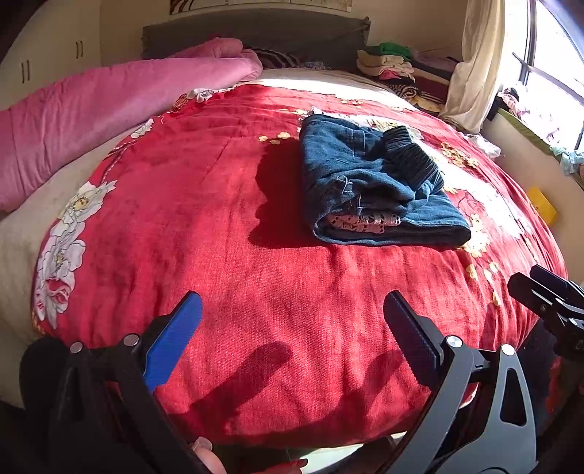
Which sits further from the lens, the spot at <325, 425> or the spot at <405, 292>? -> spot at <405, 292>
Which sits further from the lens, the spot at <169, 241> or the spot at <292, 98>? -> spot at <292, 98>
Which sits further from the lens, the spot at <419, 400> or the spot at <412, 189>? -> spot at <412, 189>
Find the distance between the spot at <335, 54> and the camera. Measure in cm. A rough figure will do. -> 153
